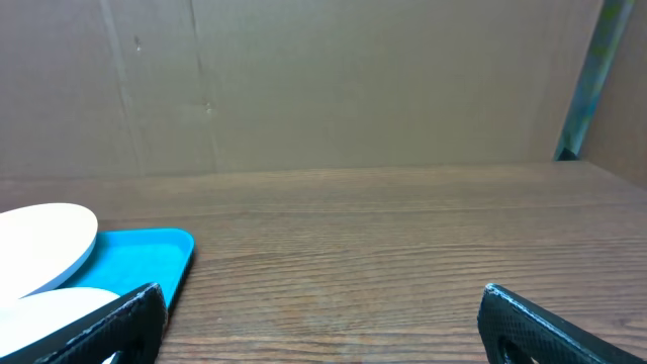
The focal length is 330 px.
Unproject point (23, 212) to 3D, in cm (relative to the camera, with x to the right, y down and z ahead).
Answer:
(-39.9, 4.3, 43.6)

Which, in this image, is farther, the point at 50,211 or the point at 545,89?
the point at 545,89

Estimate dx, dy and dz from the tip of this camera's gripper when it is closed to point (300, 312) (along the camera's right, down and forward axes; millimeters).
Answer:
(-19, 96, 228)

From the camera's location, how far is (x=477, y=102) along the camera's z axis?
604 mm

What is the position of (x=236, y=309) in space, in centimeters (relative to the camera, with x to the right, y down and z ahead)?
(-8.5, 12.9, 32.7)

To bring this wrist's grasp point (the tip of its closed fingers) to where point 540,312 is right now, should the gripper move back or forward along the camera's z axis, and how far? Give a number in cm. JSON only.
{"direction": "back", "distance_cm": 2.2}

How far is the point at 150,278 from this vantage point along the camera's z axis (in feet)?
1.209

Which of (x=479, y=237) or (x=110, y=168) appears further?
(x=110, y=168)

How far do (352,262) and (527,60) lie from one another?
488mm

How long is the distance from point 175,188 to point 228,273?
10.76 inches

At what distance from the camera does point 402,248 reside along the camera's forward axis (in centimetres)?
41.1

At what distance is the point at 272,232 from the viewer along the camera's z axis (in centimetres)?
45.2

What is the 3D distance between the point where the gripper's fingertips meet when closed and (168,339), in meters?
0.269

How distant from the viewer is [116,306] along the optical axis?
75 mm

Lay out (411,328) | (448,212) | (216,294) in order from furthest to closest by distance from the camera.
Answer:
(448,212) > (216,294) > (411,328)

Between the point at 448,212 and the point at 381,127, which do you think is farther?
the point at 381,127

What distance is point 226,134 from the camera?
2.017ft

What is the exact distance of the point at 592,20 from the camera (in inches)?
21.69

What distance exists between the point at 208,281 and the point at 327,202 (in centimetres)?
22.2

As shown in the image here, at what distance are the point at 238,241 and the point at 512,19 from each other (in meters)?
0.568

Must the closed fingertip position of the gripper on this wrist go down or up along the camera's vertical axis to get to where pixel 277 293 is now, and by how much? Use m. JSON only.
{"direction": "down", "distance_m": 0.085}

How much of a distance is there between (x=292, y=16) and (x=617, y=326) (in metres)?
0.566

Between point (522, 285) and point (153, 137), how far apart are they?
62.2cm

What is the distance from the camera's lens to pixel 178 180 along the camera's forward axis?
2.014ft

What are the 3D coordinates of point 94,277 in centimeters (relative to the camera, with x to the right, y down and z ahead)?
(-25.8, 11.1, 37.1)

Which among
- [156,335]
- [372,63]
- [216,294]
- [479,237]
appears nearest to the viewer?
[156,335]

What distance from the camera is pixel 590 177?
57.9 cm
